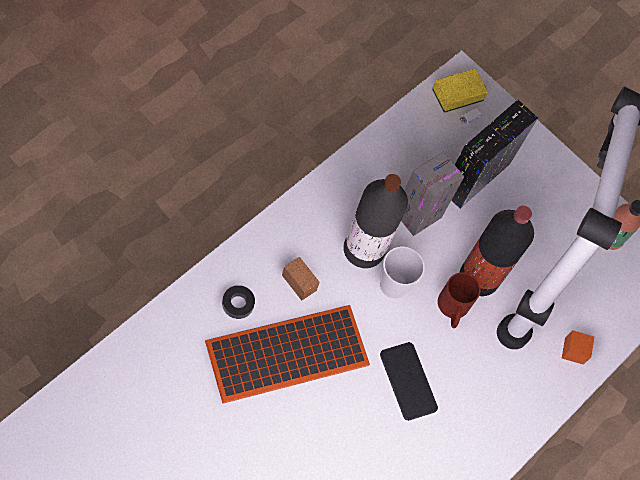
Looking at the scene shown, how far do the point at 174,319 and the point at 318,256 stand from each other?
325 millimetres

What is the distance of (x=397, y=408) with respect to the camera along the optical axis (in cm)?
225.2

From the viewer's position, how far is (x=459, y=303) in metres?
2.272

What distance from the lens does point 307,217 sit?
2.395 metres

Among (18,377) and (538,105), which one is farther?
(538,105)

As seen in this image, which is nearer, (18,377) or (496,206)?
(496,206)

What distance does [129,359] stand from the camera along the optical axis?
2219 millimetres

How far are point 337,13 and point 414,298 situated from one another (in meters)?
1.302

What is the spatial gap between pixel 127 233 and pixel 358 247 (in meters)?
0.921

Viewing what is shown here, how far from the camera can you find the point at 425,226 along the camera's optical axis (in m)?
2.406

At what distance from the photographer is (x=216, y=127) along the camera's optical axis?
10.400 feet

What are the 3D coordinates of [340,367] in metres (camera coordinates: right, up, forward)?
(0.040, -0.251, 2.256)

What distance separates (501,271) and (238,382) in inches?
21.95

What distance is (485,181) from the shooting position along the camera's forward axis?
243.3 centimetres

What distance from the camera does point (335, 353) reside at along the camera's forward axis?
226.3 cm

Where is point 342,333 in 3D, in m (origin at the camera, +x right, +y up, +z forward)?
(0.045, -0.186, 2.282)
